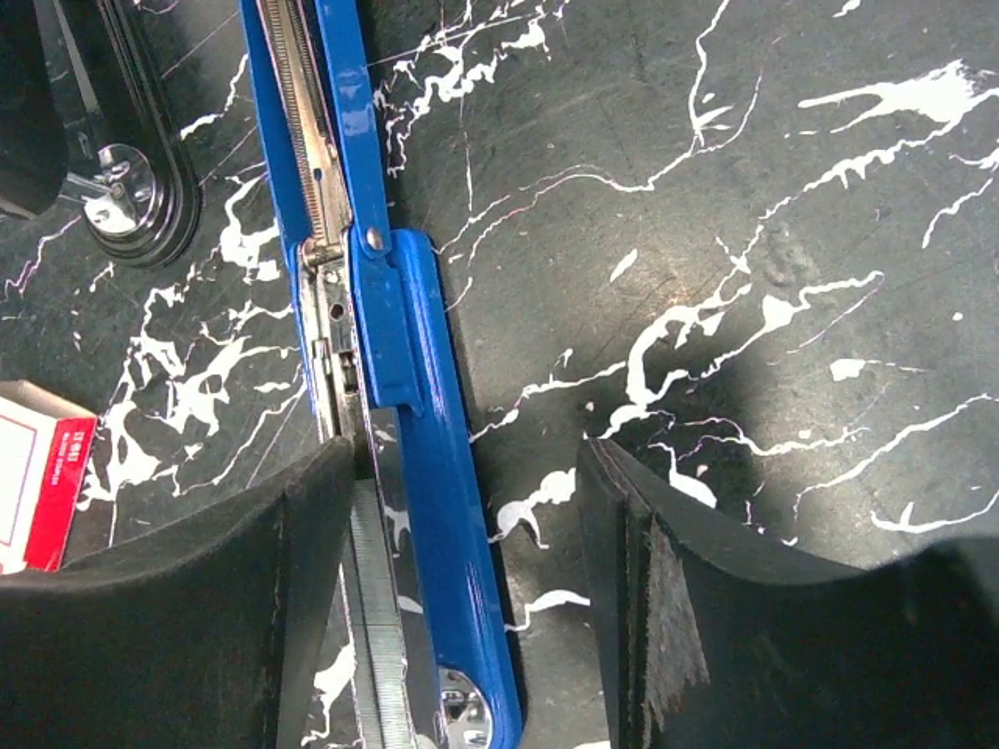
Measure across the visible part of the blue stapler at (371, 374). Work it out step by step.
Real span ≈ 3.9 cm
Edges: (309, 385), (452, 361)
Apparent span = √((452 - 309)² + (385 - 361)²) = 145 px
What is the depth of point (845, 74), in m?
0.14
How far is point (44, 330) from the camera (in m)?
0.21
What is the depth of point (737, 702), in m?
0.07
